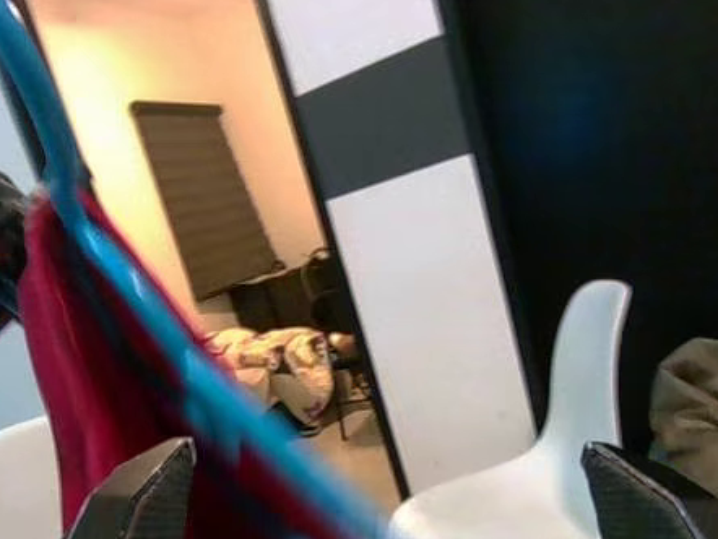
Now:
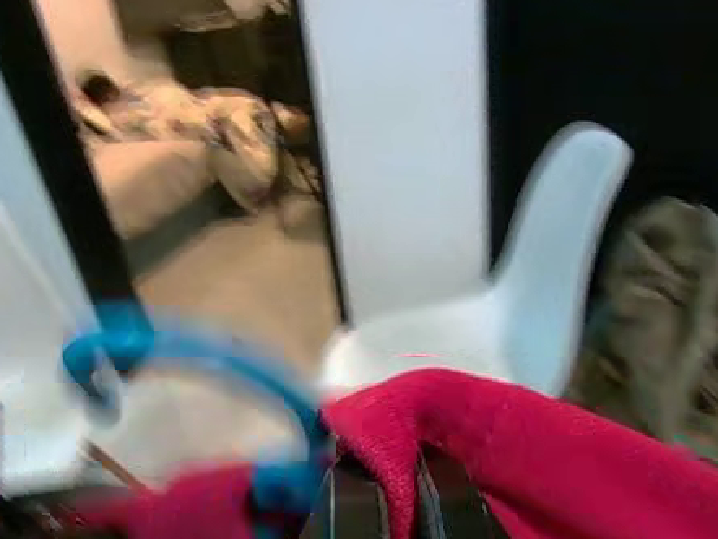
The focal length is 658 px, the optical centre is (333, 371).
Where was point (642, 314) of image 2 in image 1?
[693, 443]
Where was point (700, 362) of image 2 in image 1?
out of view
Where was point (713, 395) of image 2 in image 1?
out of view
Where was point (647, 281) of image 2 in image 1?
[690, 413]
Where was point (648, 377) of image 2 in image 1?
hidden
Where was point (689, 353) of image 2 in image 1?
out of view
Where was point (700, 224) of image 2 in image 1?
out of view
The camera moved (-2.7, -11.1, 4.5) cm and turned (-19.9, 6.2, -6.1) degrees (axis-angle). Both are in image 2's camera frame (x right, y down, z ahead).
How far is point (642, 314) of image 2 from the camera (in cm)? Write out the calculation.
In image 1: (693, 443)
Lens distortion: small
With the camera's turn undone = (693, 443) rotated by (19.9, -6.2, 6.1) degrees = (612, 247)
Parallax in y = 247 − 314 = -67 px
Pixels from centre = 247 − 371 = -124 px
Depth = (focal length × move down − pixels from centre × move ahead) / parallax = (658 × (-11.1) − (-124) × 4.5) / (-67) = (-7303.8 − (-558)) / (-67) = -6745.8 / (-67) = 100.7 cm
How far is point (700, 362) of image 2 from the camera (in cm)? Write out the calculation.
In image 1: out of view, so can't triangulate
Depth ≈ 94.1 cm
